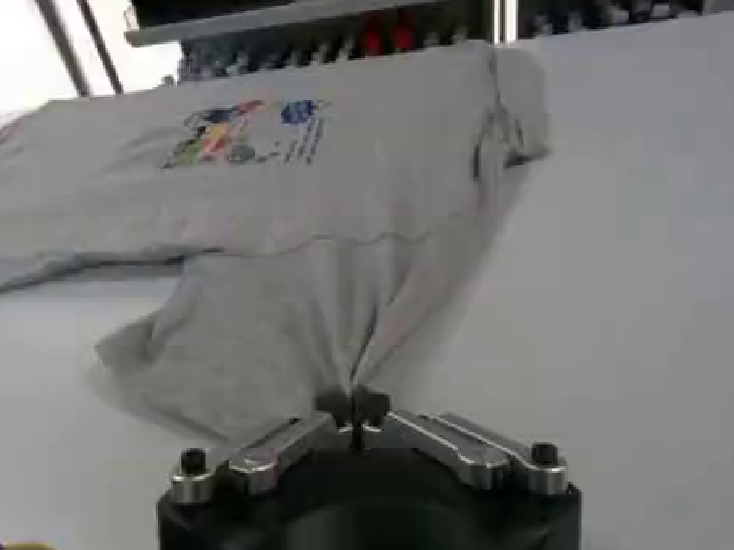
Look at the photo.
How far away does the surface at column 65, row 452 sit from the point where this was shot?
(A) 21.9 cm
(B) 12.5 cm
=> (A) 21.9 cm
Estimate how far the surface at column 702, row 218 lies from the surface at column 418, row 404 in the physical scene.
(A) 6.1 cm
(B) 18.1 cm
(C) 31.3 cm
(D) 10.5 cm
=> (B) 18.1 cm
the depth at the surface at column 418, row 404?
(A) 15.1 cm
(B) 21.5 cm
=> (B) 21.5 cm
